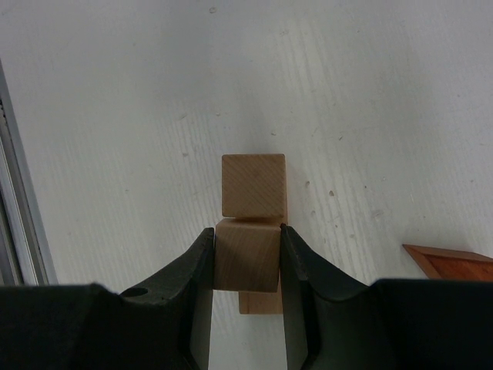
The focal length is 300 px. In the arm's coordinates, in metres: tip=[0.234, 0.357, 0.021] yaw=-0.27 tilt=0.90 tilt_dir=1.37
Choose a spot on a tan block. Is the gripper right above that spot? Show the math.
Tan block: at (246, 262)
Going straight down, the gripper lands at: (249, 226)
Gap right in the picture ~ -0.001 m
Gap up in the picture ~ -0.016 m
Picture right, in the arm's axes = (cos(yaw), sin(yaw)) = (cos(-0.27), sin(-0.27)) = (0.964, -0.267)
Picture up, in the arm's axes = (-sin(yaw), cos(yaw)) = (0.267, 0.964)
Move = gap right * picture right + gap up * picture up = -0.001 * (0.964, -0.267) + (-0.016) * (0.267, 0.964) = (-0.005, -0.015) m
Goal = tip + move = (0.234, 0.357) + (-0.005, -0.015) = (0.229, 0.342) m
Distance to move = sqrt((-0.005)**2 + (-0.015)**2) = 0.016 m
Lined up (within 0.02 m)? 0.016 < 0.02, so yes
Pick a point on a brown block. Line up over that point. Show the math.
Brown block: at (451, 262)
Going straight down, the gripper lands at: (249, 226)
Gap right in the picture ~ 0.099 m
Gap up in the picture ~ -0.018 m
Picture right, in the arm's axes = (cos(yaw), sin(yaw)) = (cos(-0.27), sin(-0.27)) = (0.964, -0.267)
Picture up, in the arm's axes = (-sin(yaw), cos(yaw)) = (0.267, 0.964)
Move = gap right * picture right + gap up * picture up = 0.099 * (0.964, -0.267) + (-0.018) * (0.267, 0.964) = (0.091, -0.044) m
Goal = tip + move = (0.234, 0.357) + (0.091, -0.044) = (0.325, 0.313) m
Distance to move = sqrt(0.091**2 + (-0.044)**2) = 0.101 m
Already lined up (within 0.02 m)? 0.101 >= 0.02, so no
